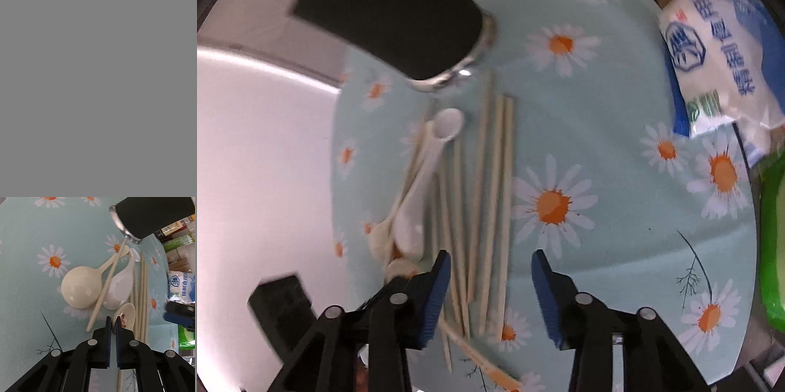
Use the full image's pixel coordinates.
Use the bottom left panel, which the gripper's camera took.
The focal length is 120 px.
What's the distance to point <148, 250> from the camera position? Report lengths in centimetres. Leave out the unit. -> 28.0
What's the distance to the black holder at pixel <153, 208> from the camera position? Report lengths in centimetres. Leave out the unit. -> 15.3
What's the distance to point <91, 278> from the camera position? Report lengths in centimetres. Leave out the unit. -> 12.2
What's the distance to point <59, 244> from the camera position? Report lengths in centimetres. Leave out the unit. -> 12.1
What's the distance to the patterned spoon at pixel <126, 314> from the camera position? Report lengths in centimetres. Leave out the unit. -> 13.6
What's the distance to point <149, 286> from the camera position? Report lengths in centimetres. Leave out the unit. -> 23.0
